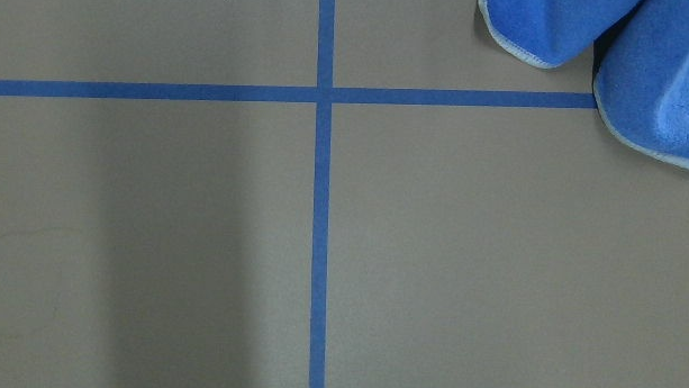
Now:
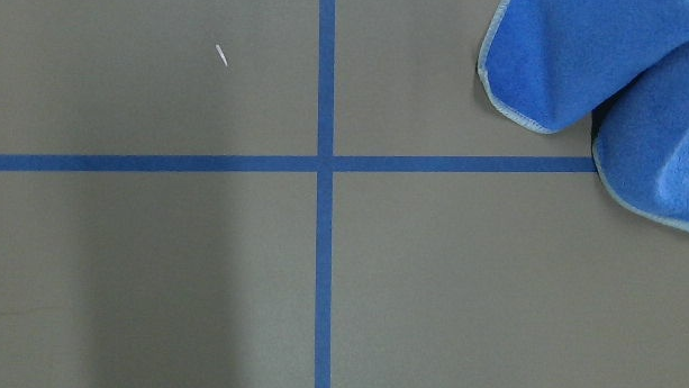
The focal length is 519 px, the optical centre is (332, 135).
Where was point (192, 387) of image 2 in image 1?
[194, 307]
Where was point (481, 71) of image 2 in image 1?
[482, 2]
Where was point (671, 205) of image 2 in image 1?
[670, 140]
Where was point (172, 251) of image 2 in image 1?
[175, 177]
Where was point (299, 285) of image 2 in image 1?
[297, 212]
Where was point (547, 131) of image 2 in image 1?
[548, 65]
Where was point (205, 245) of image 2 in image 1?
[206, 172]
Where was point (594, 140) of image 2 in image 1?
[595, 75]
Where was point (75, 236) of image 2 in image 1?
[83, 160]
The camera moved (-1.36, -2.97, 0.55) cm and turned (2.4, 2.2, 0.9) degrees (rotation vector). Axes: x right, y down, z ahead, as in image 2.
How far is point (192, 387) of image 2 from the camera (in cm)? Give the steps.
In image 1: (194, 307)
Lens distortion: small
Without the rotation = (194, 307) rotated by (-2.4, -2.2, -0.9) degrees = (173, 336)
Parallax in y = 336 - 387 = -51 px
Pixels from centre = 336 - 135 = 201 px
Depth = (focal length * move down - pixels from centre * move ahead) / parallax = (519 * (-2.97) - 201 * 0.55) / (-51) = (-1541.43 - 110.55) / (-51) = -1651.98 / (-51) = 32.4 cm
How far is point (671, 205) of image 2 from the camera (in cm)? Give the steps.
In image 1: (670, 140)
Lens distortion: small
Without the rotation = (670, 140) rotated by (-2.4, -2.2, -0.9) degrees = (643, 156)
Parallax in y = 156 - 205 = -49 px
Pixels from centre = 156 - 135 = 21 px
Depth = (focal length * move down - pixels from centre * move ahead) / parallax = (519 * (-2.97) - 21 * 0.55) / (-49) = (-1541.43 - 11.55) / (-49) = -1552.98 / (-49) = 31.7 cm
